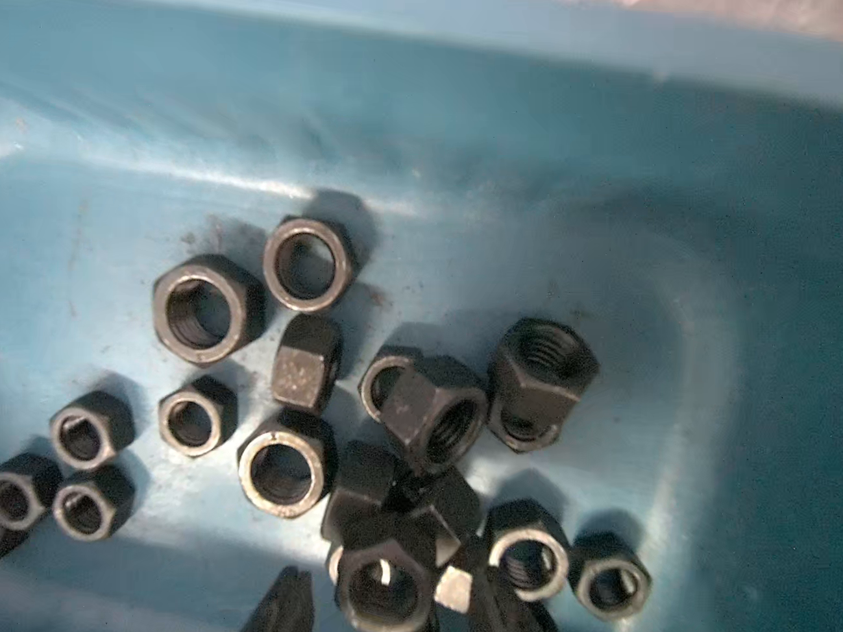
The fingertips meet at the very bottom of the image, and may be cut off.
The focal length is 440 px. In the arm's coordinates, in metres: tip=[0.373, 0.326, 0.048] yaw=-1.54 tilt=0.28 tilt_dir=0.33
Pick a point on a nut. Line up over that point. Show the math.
Nut: at (379, 592)
Going straight down, the gripper lands at: (386, 597)
Gap right in the picture ≈ -0.002 m
Gap up in the picture ≈ -0.001 m
Picture right, in the arm's axes = (cos(yaw), sin(yaw)) = (cos(-1.54), sin(-1.54)) = (0.031, -1.000)
Picture up, in the arm's axes = (-sin(yaw), cos(yaw)) = (1.000, 0.031)
Move = gap right * picture right + gap up * picture up = -0.002 * (0.031, -1.000) + (-0.001) * (1.000, 0.031) = (-0.001, 0.002) m
Goal = tip + move = (0.373, 0.326) + (-0.001, 0.002) = (0.372, 0.328) m
Length of the move = sqrt((-0.001)^2 + 0.002^2) = 0.002 m
Already lined up (within 0.02 m)? 0.002 < 0.02, so yes
